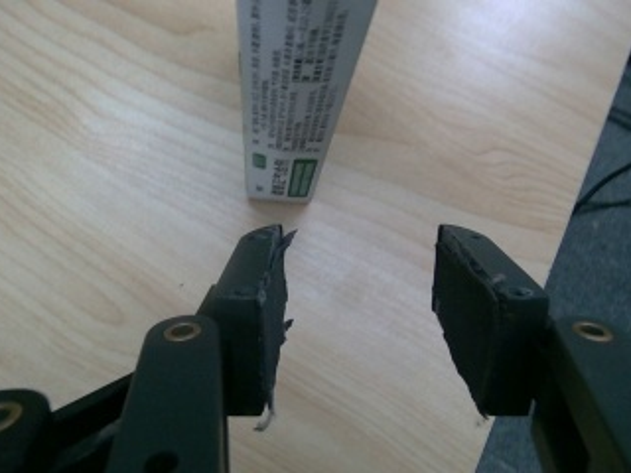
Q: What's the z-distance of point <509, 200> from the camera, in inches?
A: Maybe 8.1 in.
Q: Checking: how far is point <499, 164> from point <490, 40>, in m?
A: I get 0.075 m.
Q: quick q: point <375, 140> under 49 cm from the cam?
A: yes
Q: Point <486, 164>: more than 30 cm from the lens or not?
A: no
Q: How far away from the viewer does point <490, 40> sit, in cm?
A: I'd estimate 23.1 cm.
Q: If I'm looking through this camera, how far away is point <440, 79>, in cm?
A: Estimated at 21.9 cm.
